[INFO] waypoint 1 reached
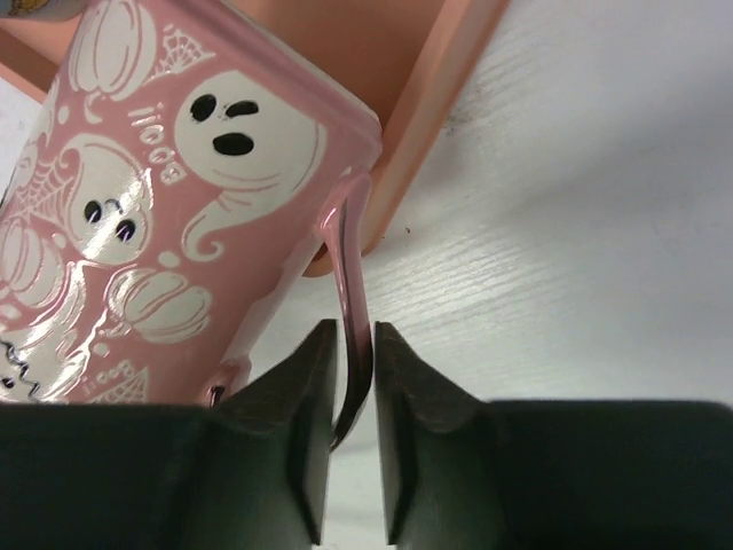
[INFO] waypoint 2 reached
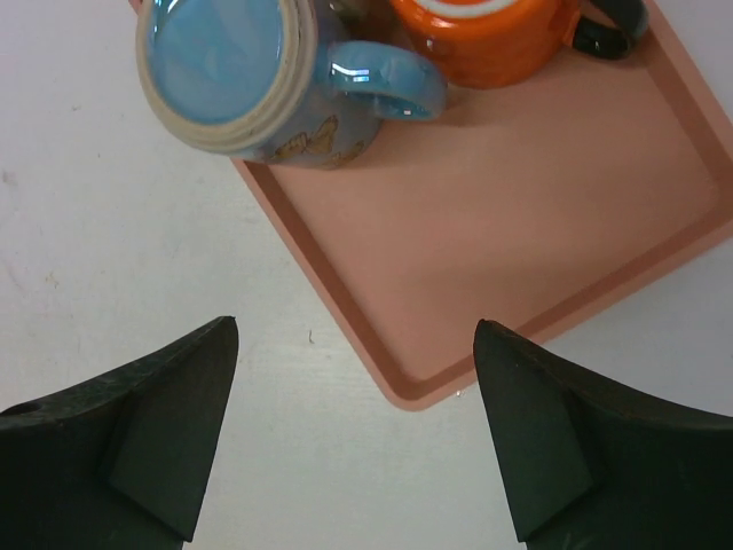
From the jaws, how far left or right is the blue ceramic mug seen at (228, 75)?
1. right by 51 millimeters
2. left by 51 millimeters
2
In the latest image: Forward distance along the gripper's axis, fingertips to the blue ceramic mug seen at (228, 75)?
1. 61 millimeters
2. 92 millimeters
2
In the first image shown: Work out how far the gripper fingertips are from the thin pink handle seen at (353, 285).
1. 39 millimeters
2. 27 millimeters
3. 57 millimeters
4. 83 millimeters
2
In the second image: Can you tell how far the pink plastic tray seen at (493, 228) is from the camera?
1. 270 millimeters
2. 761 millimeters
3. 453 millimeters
1
